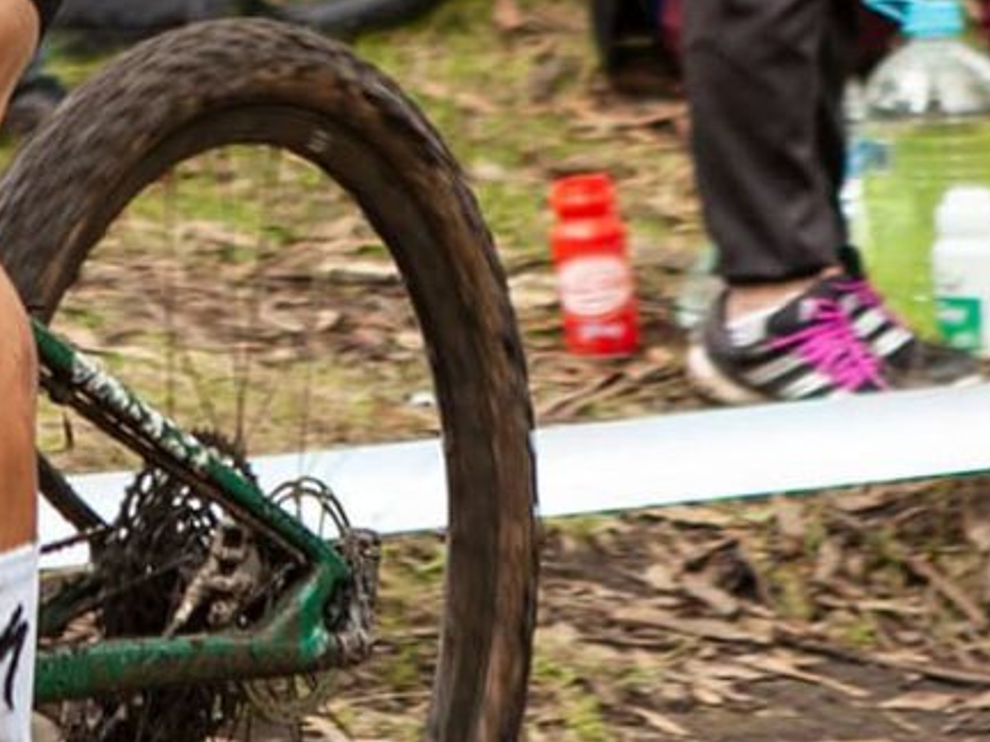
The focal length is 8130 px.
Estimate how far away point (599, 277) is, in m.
12.461
